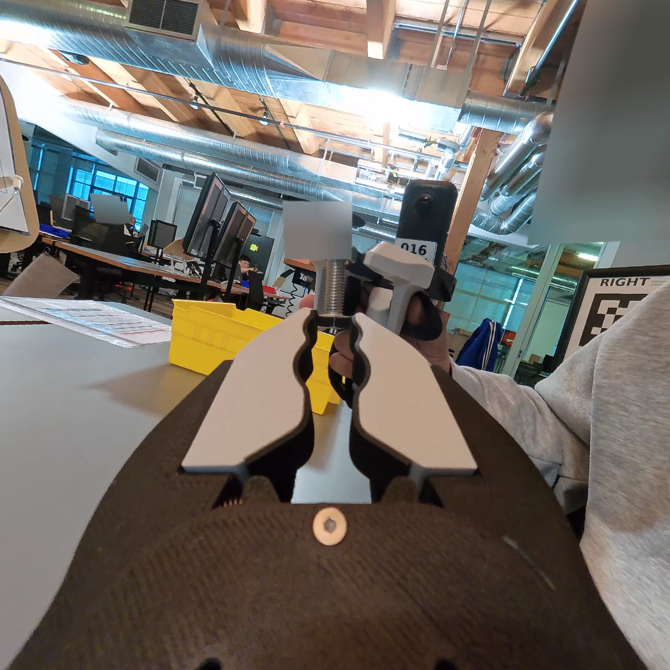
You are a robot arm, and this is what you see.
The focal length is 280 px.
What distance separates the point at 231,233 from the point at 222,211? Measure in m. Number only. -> 0.19
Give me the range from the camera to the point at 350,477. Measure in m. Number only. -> 0.30
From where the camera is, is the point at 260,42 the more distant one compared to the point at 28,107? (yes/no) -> no
